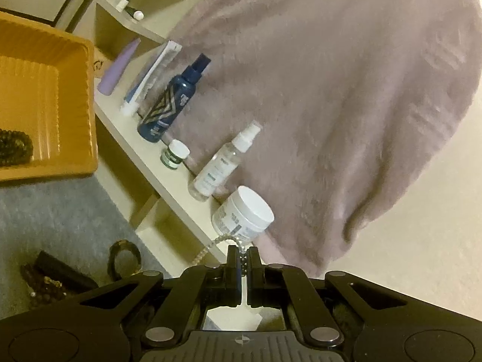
Direction check: does moving the orange plastic tray seen at (26, 77) to the mauve towel seen at (346, 38) mean going left or right in the image? Return JSON.
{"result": "right"}
What camera-frame translation would place the bottle seen at (224, 162) exactly where the mauve towel seen at (346, 38) is (left/right, up/down, forward/back)? I need it in mm. Use signs: + is left and down and forward. Return JSON.
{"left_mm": -164, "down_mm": -170, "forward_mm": -37}
Is the gripper opening of 14 millimeters wide enough to fit around the bottle? Return JSON.
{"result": false}
Picture-wise, does getting the orange plastic tray seen at (26, 77) to the bottle require moving it down or up? Return JSON.
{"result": "down"}
